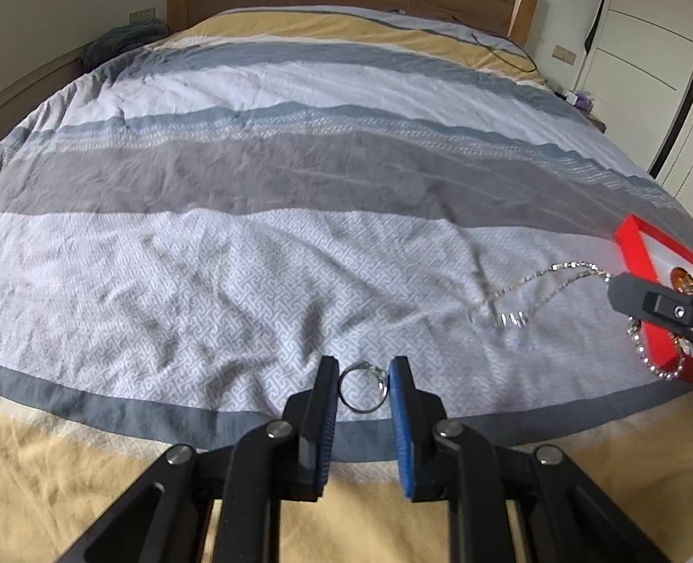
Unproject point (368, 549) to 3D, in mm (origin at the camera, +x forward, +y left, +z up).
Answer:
(123, -8, -131)

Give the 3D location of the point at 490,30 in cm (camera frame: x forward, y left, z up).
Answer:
(119.9, -70.7, 127.3)

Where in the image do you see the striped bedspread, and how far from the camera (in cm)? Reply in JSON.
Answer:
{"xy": [262, 218], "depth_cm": 26.8}

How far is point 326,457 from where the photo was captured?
0.259 ft

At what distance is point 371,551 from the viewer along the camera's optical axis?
0.401 feet

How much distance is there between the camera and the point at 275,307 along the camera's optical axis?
0.211m

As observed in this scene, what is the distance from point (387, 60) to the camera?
0.758m

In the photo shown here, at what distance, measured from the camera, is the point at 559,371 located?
0.200 meters

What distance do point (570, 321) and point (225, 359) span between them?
0.264 metres

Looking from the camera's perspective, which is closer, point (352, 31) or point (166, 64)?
point (166, 64)

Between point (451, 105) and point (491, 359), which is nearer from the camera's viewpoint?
point (491, 359)

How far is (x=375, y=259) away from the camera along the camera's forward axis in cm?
25.0

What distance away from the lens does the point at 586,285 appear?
0.259 meters

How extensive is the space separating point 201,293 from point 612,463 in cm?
31.6

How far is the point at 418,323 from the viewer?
216 mm

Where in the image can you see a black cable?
(499, 53)

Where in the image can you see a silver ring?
[362,389]

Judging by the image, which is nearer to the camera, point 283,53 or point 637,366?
point 637,366

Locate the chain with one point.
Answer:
[548, 283]

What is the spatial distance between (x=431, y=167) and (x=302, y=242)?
0.189 metres

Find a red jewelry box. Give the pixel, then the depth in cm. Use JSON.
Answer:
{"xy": [640, 250], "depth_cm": 25.9}

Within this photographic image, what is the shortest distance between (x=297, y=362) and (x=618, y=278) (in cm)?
18.1
